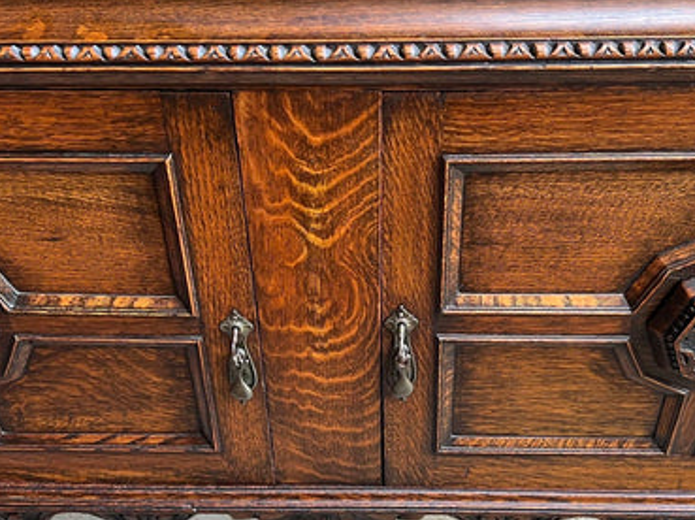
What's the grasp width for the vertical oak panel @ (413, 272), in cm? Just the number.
4.8
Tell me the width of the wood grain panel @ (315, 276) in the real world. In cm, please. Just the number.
11.3
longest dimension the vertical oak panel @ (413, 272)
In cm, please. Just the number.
35.6
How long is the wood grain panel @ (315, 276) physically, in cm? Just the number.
36.5
